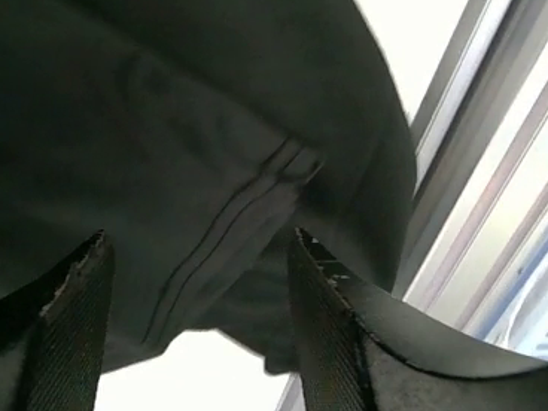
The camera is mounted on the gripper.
Give me the range from the camera to the stitched hem @ (230, 225). Measure in inches.
8.4 inches.
Which is closest to the camera between the spot at pixel (64, 292) and the spot at pixel (539, 252)?
The spot at pixel (64, 292).
Where along the depth axis is the spot at pixel (530, 204), counting from the camera? Measure in inches.
10.9 inches.
How far are the spot at pixel (530, 204) and the stitched hem @ (230, 225) from each other? Measure in inches.
5.7 inches.
